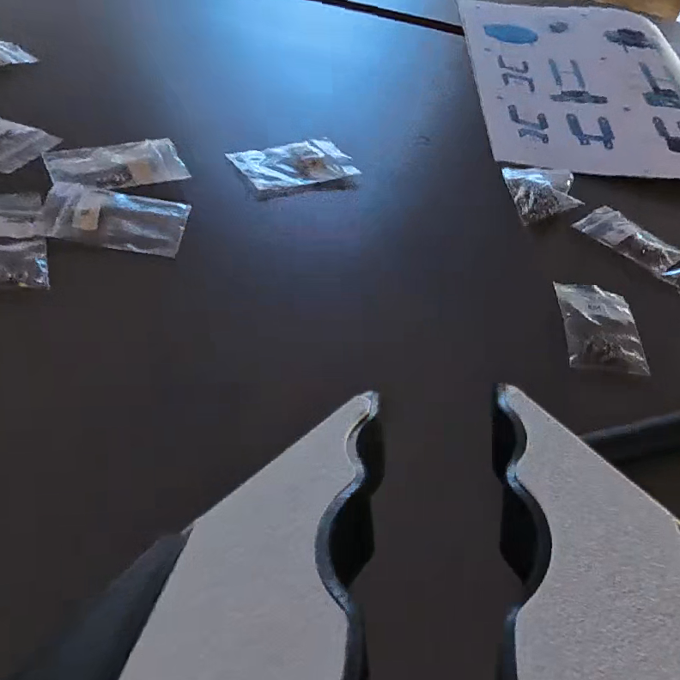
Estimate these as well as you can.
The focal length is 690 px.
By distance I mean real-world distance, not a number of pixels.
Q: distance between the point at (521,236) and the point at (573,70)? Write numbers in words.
twenty-five centimetres
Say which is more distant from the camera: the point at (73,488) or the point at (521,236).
the point at (521,236)
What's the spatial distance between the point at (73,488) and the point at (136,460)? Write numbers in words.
two centimetres
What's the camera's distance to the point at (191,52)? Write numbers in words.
fifty centimetres
